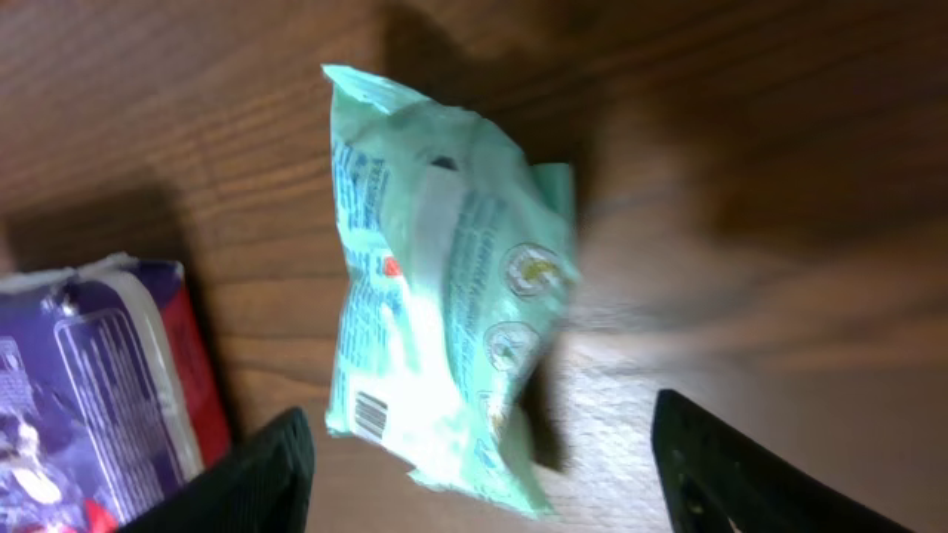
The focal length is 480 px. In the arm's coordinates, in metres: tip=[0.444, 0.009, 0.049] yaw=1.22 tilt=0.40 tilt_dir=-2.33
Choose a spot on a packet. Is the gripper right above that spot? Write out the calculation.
Packet: pixel (455, 215)
Spot straight below the gripper: (539, 331)
Error right in the picture ≈ -0.009 m
Error up in the picture ≈ 0.042 m
Picture right, in the arm's axes = (cos(yaw), sin(yaw)) = (cos(1.22), sin(1.22)) = (0.344, 0.939)
Picture up, in the arm's axes = (-sin(yaw), cos(yaw)) = (-0.939, 0.344)
Move = error right * picture right + error up * picture up = -0.009 * (0.344, 0.939) + 0.042 * (-0.939, 0.344) = (-0.043, 0.006) m
New position = tip + move = (0.444, 0.009) + (-0.043, 0.006) = (0.401, 0.015) m
Length of the move = sqrt((-0.043)^2 + 0.006^2) = 0.043 m
Lined up (within 0.02 m)? 0.043 >= 0.02, so no
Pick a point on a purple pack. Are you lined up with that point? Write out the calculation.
Purple pack: pixel (113, 427)
Spot straight below the gripper: (539, 331)
Error right in the picture ≈ -0.139 m
Error up in the picture ≈ -0.041 m
Picture right, in the arm's axes = (cos(yaw), sin(yaw)) = (cos(1.22), sin(1.22)) = (0.344, 0.939)
Picture up, in the arm's axes = (-sin(yaw), cos(yaw)) = (-0.939, 0.344)
Move = error right * picture right + error up * picture up = -0.139 * (0.344, 0.939) + (-0.041) * (-0.939, 0.344) = (-0.009, -0.145) m
New position = tip + move = (0.444, 0.009) + (-0.009, -0.145) = (0.435, -0.136) m
Length of the move = sqrt((-0.009)^2 + (-0.145)^2) = 0.145 m
Lined up (within 0.02 m)? 0.145 >= 0.02, so no
